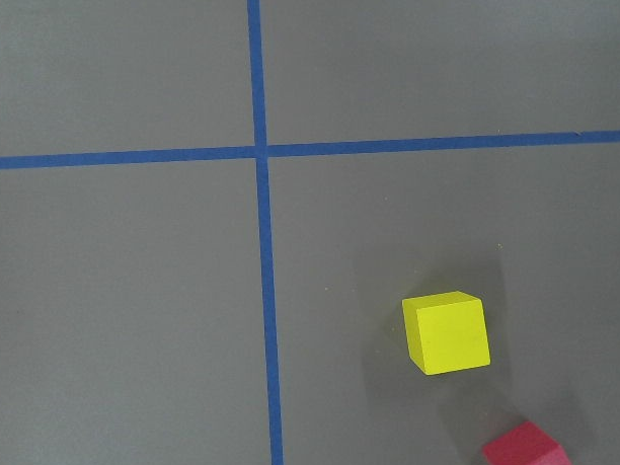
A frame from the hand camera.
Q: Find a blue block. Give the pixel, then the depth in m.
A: I can't find the blue block in this picture.
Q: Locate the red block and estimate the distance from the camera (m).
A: (x=526, y=453), 0.359 metres
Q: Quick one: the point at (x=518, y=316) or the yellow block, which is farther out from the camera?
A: the point at (x=518, y=316)
